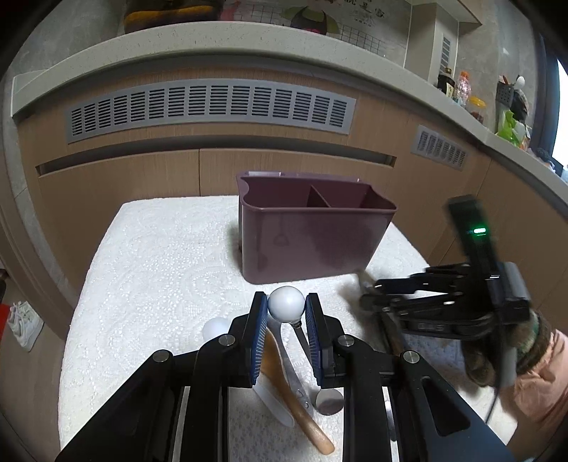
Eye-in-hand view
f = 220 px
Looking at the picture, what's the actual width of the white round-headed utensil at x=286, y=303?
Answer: 2.1 centimetres
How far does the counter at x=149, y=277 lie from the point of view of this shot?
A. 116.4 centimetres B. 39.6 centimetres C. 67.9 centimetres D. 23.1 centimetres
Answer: D
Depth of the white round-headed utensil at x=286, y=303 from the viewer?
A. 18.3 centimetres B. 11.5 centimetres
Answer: B
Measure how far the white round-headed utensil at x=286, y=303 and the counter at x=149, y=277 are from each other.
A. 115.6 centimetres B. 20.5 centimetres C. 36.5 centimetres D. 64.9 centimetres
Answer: B
